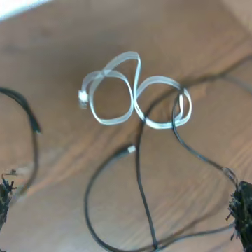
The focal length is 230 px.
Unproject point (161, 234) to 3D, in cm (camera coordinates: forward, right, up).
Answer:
(35.8, 5.5, -16.9)

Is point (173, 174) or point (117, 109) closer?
point (173, 174)

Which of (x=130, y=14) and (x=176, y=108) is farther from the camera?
(x=130, y=14)

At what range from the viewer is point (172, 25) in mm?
484

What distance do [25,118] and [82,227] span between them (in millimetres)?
208

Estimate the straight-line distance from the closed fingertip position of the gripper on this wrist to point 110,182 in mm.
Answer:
286

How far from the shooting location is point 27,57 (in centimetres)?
42.9

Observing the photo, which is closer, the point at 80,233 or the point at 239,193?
the point at 239,193

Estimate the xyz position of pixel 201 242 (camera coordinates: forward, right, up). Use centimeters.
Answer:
(36.0, 11.8, -18.2)

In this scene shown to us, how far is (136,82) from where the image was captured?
43.4 centimetres

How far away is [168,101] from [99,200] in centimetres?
21.5

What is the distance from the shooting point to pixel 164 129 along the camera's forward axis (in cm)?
41.1

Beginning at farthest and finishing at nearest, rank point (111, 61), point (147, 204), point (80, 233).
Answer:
1. point (111, 61)
2. point (147, 204)
3. point (80, 233)

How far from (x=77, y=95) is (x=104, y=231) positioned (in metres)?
0.235

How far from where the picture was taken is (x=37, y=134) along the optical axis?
385 mm

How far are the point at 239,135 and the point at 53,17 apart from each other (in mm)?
434

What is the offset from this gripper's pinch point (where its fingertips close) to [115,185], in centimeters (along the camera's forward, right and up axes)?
(27.8, -1.3, -6.4)

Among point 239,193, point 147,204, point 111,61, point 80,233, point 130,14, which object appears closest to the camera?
point 239,193

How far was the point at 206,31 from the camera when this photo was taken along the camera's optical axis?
0.488 m

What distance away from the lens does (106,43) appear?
455mm

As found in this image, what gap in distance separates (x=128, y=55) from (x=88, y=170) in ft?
0.775

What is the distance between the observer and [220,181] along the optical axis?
392mm

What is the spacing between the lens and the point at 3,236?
0.333 meters

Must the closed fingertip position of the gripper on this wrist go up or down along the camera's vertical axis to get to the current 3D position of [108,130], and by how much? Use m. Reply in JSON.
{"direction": "up", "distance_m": 0.026}

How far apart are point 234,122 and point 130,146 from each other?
201 mm

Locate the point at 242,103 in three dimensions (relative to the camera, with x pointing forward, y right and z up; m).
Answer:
(0.443, 0.221, 0.044)

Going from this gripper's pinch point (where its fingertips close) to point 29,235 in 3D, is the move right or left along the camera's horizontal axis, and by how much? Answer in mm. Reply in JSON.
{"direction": "left", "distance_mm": 143}
